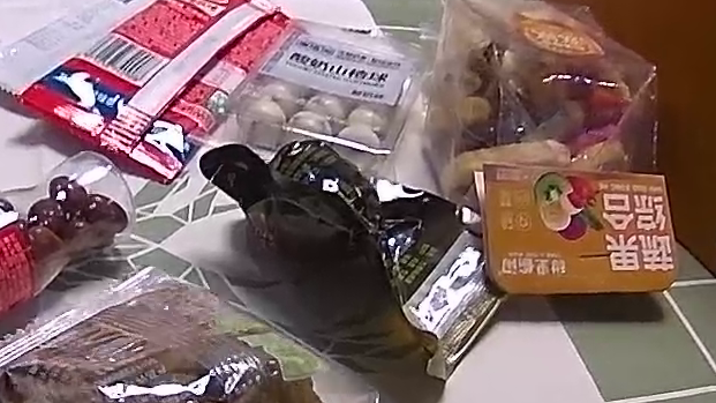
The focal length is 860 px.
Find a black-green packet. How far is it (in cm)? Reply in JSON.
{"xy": [378, 267], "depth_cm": 23.2}
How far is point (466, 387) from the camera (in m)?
0.23
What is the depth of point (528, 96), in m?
0.28
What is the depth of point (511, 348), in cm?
24.5
